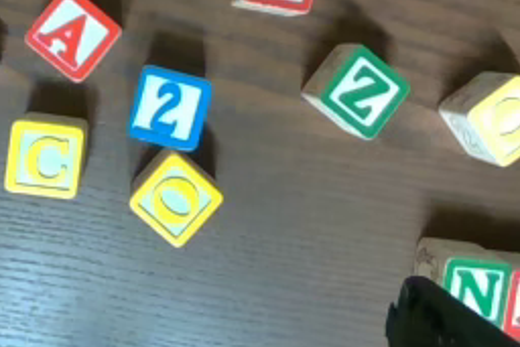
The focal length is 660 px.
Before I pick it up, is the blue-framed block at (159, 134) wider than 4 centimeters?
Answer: no
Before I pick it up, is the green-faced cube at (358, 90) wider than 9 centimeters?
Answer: no
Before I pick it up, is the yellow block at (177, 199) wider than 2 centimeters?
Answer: yes
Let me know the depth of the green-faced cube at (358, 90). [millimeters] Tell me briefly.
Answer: The estimated depth of the green-faced cube at (358, 90) from the camera is 277 millimeters.
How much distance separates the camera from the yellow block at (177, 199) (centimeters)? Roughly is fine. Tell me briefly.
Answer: The yellow block at (177, 199) lies at roughly 28 centimeters from the camera.
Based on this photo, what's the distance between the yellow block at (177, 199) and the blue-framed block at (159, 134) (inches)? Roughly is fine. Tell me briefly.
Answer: Between the yellow block at (177, 199) and the blue-framed block at (159, 134), the distance is 1 inch.
